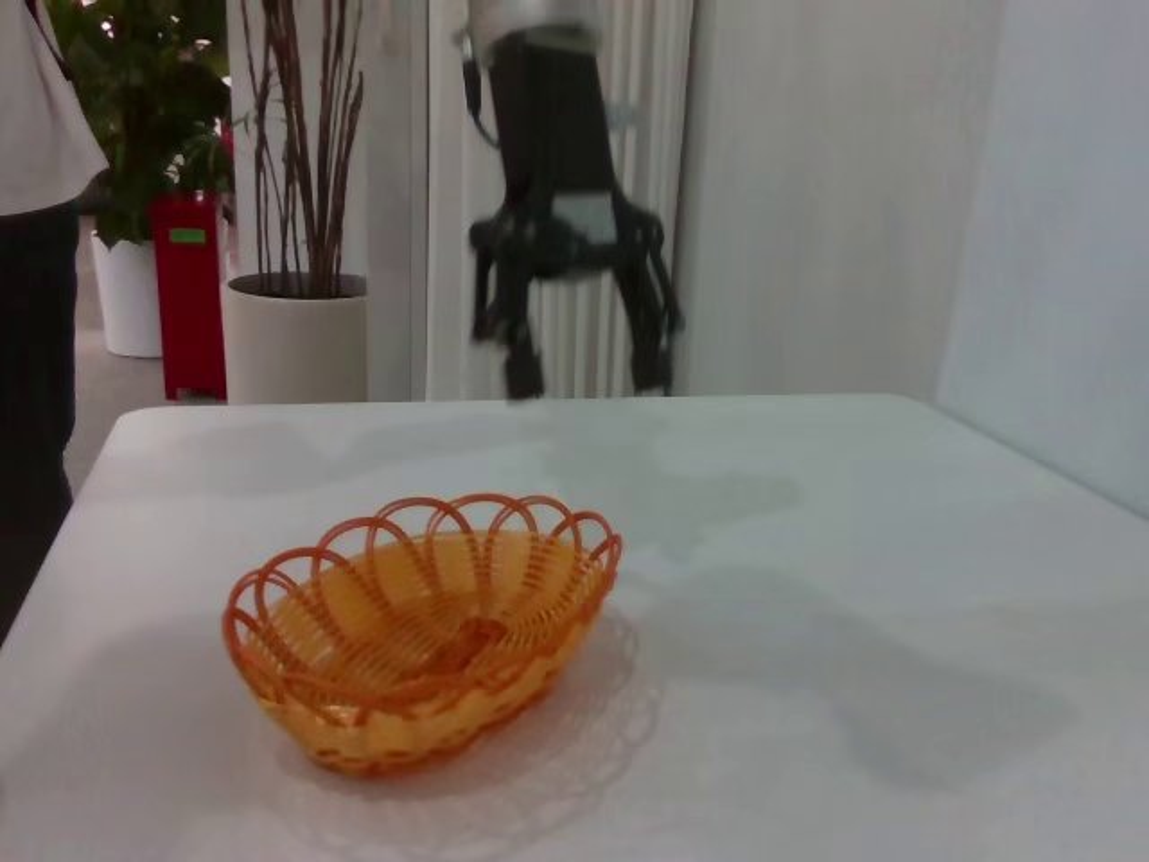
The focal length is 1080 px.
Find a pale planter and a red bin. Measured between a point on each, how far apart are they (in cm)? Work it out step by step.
Pale planter: pixel (295, 331), depth ≈ 222.4 cm
Red bin: pixel (189, 288), depth ≈ 289.0 cm
Difference across the image ≈ 48.6 cm
Depth difference = 289.0 - 222.4 = 66.6 cm
Total distance = √(difference across the image² + depth difference²) = √(48.6² + 66.6²) = 82.4 cm
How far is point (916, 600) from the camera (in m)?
0.517
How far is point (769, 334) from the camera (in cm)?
129.5
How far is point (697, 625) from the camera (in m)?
0.480
